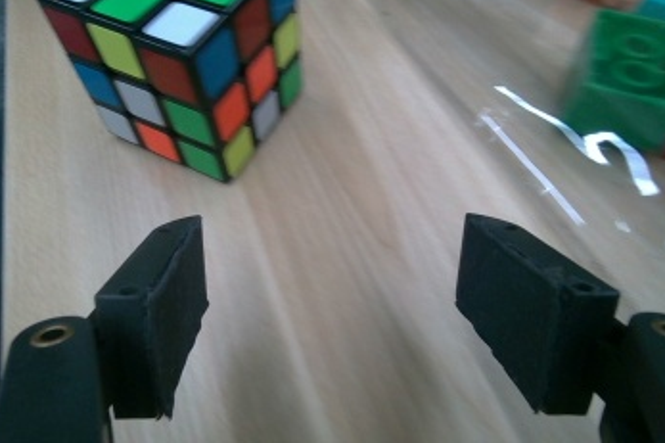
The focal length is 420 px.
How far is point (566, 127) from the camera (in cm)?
15.7
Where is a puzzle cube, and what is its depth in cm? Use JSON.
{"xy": [183, 48], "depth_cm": 10.6}
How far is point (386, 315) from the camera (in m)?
0.123
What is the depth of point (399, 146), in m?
0.156
